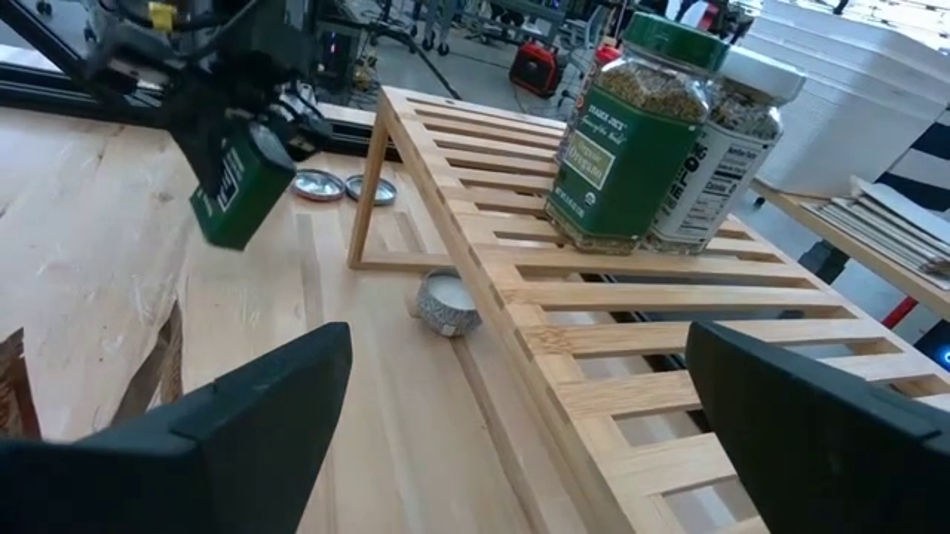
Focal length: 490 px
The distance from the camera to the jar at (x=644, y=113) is 0.208 metres.
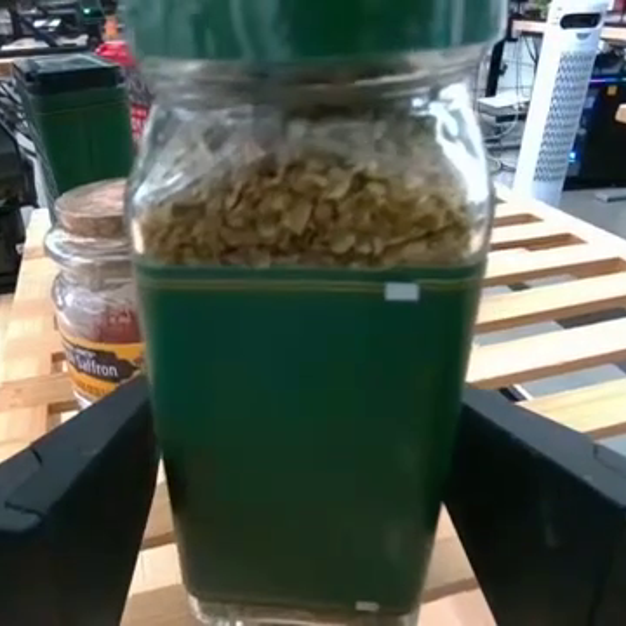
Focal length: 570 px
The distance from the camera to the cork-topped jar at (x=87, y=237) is 0.134 metres.
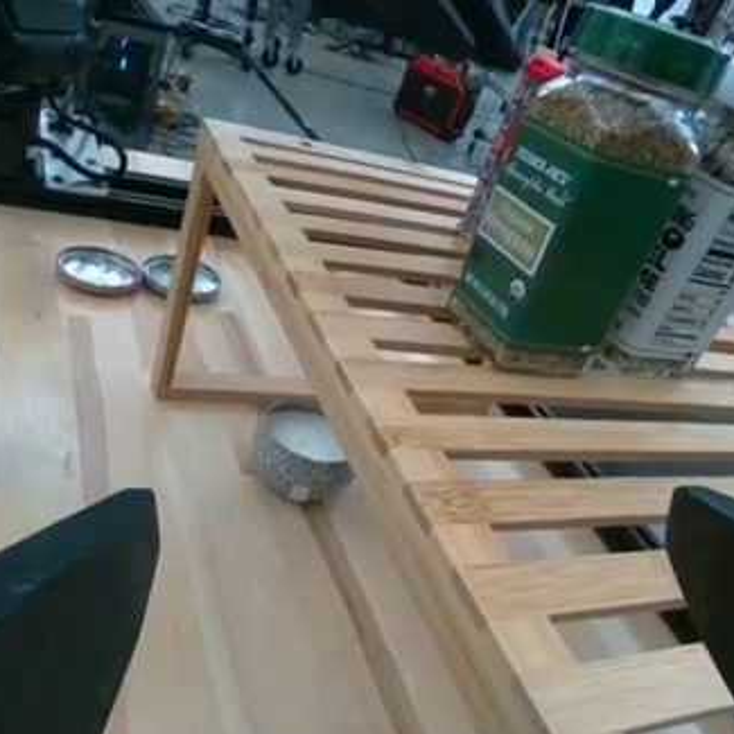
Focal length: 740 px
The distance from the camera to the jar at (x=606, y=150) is 0.207 metres.
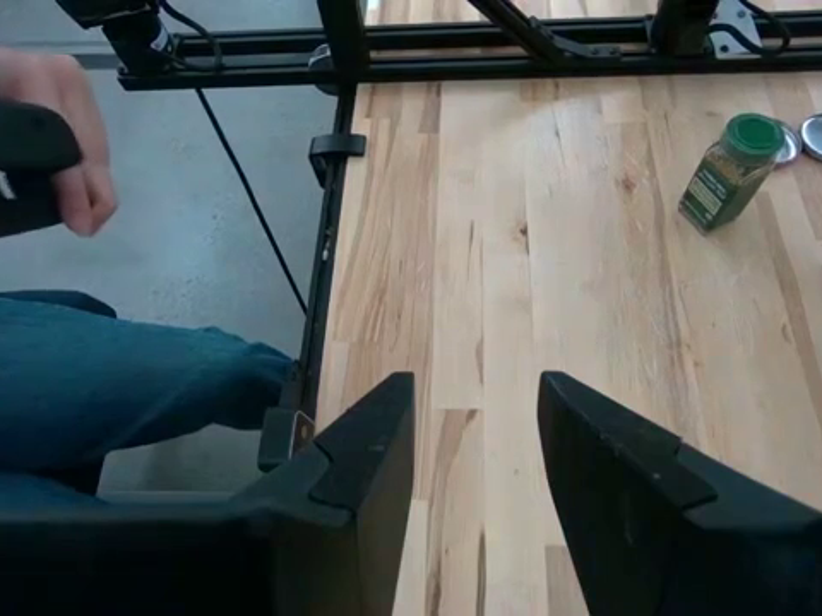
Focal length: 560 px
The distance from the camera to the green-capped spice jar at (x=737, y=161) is 0.440 metres.
